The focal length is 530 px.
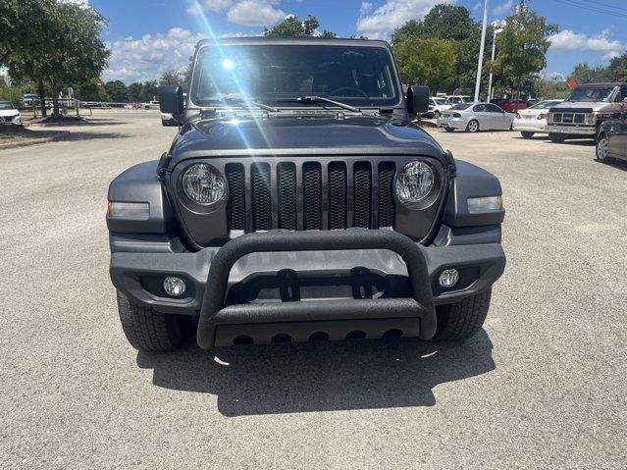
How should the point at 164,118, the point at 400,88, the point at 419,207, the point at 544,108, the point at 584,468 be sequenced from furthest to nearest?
the point at 544,108 > the point at 164,118 > the point at 400,88 > the point at 419,207 > the point at 584,468

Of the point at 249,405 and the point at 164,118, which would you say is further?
the point at 164,118

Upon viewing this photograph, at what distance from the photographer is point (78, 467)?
2.30 metres

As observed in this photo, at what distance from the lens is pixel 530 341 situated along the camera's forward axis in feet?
11.4

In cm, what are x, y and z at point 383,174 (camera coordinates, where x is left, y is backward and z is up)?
(-36, -272, 31)

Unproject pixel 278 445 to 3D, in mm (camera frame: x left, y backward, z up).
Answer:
(165, -2460, -987)

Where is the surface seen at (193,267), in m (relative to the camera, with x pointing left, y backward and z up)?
(0.57, -2.50, -0.15)

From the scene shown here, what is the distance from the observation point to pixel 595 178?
10.2 m

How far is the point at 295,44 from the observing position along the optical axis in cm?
413

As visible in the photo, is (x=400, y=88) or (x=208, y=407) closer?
(x=208, y=407)

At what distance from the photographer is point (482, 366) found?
3.16m

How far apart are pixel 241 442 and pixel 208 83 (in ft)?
8.79

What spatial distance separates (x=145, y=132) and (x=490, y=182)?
74.7 ft

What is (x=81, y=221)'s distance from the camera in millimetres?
6776

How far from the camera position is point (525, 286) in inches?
176

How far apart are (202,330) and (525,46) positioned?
34135 mm

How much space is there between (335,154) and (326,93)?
1492 millimetres

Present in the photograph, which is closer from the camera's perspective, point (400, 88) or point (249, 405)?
point (249, 405)

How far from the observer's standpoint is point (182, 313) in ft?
8.54

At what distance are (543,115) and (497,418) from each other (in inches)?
721

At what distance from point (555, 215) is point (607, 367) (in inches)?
174

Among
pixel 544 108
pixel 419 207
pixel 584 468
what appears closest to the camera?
pixel 584 468

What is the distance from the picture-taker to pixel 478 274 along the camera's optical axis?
271 cm
